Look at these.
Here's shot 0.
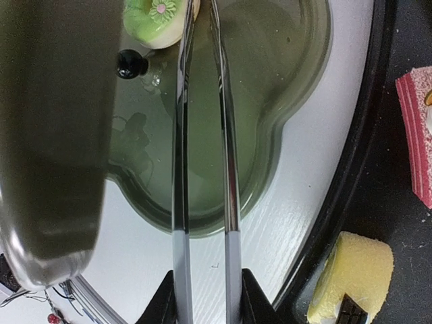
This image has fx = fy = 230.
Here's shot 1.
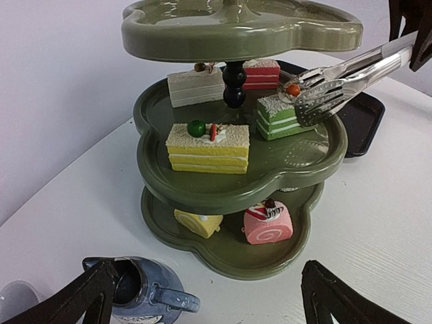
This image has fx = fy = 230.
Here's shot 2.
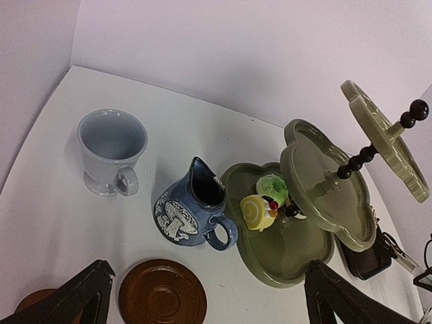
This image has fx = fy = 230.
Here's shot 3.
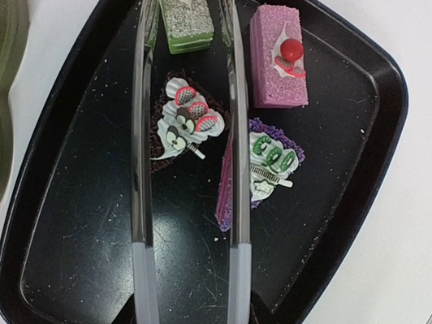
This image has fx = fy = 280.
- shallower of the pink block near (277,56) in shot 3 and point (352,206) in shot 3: pink block near (277,56) in shot 3
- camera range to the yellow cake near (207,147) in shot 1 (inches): 7.0
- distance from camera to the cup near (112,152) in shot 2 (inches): 11.9
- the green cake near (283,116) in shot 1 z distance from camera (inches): 8.0
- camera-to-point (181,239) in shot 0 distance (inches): 3.1
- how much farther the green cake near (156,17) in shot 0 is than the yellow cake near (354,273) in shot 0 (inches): 1.8
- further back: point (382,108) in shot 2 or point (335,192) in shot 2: point (382,108) in shot 2
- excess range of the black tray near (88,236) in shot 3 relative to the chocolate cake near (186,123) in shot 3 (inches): 1.4
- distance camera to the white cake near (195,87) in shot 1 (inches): 10.5
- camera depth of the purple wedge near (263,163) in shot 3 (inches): 6.4
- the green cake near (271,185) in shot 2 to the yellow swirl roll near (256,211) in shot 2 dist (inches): 3.3
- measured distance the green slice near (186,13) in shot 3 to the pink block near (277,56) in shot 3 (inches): 2.4
